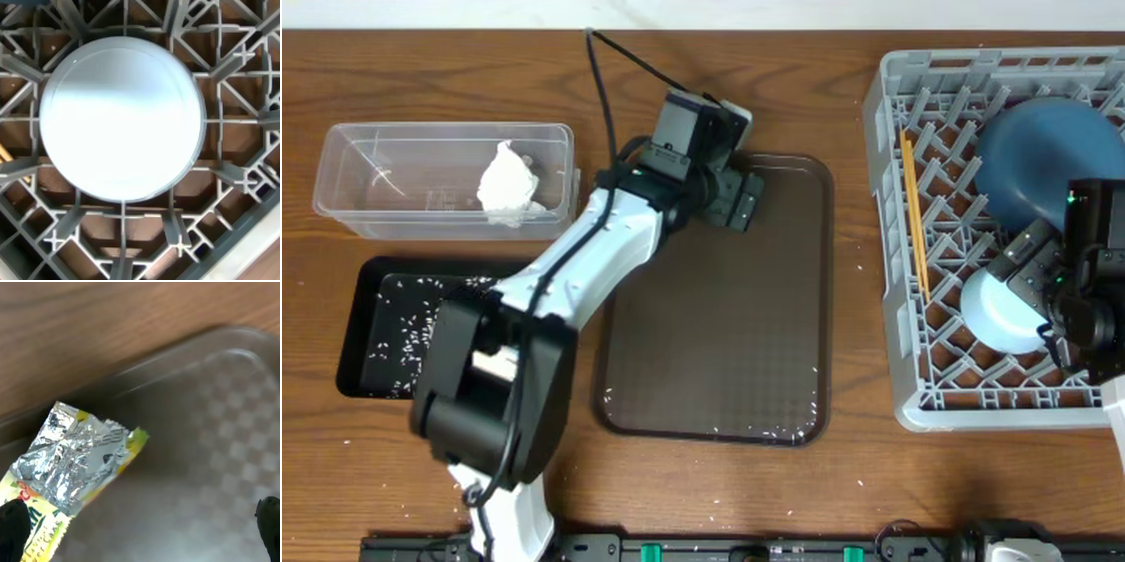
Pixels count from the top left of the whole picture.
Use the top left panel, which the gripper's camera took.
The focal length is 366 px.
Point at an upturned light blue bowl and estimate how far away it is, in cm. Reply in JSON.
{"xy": [123, 118], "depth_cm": 21.9}
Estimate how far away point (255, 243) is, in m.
0.267
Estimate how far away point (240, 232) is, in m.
0.278
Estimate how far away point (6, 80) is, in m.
0.316
